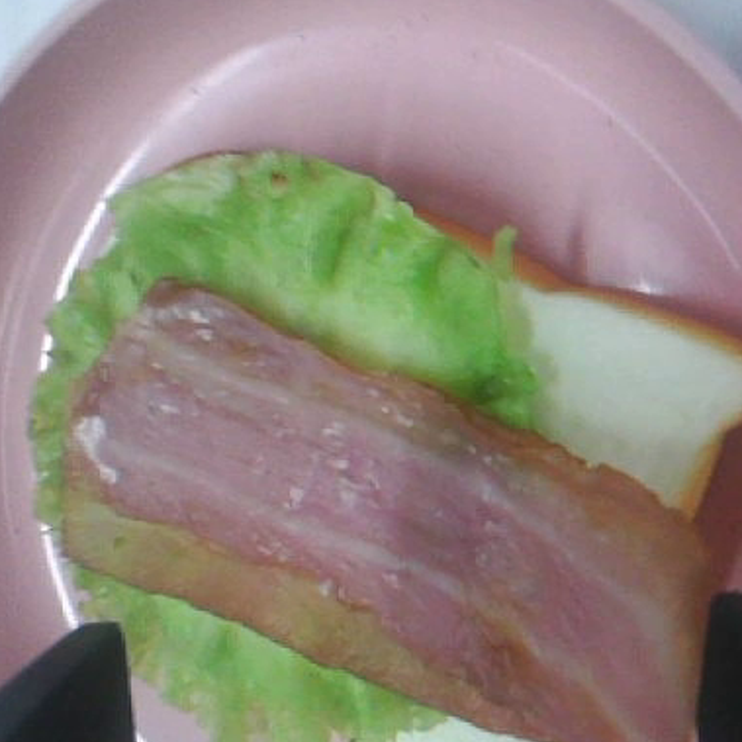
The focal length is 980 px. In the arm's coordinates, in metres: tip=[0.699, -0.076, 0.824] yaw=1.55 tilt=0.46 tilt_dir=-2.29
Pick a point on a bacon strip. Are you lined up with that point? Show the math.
Bacon strip: pixel (325, 504)
Spot straight below the gripper: (492, 591)
Error right in the picture ≈ -0.032 m
Error up in the picture ≈ 0.012 m
Picture right, in the arm's axes = (cos(yaw), sin(yaw)) = (cos(1.55), sin(1.55)) = (0.021, 1.000)
Picture up, in the arm's axes = (-sin(yaw), cos(yaw)) = (-1.000, 0.021)
Move = error right × picture right + error up × picture up = -0.032 × (0.021, 1.000) + 0.012 × (-1.000, 0.021) = (-0.013, -0.032) m
New position = tip + move = (0.699, -0.076) + (-0.013, -0.032) = (0.686, -0.108) m
Length of the move = √((-0.013)² + (-0.032)²) = 0.035 m
Lined up (within 0.02 m)? 0.035 ≥ 0.02, so no
